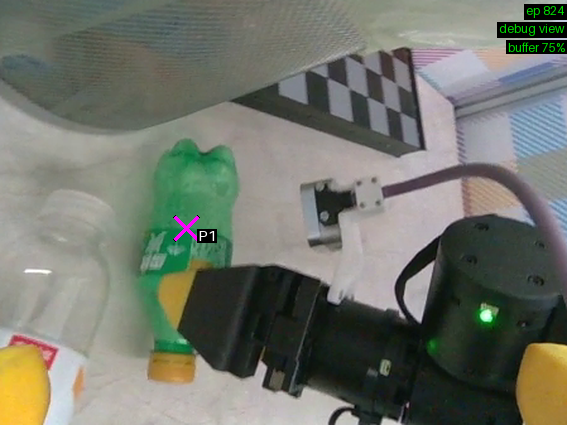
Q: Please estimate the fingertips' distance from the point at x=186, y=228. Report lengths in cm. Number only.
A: 23.2
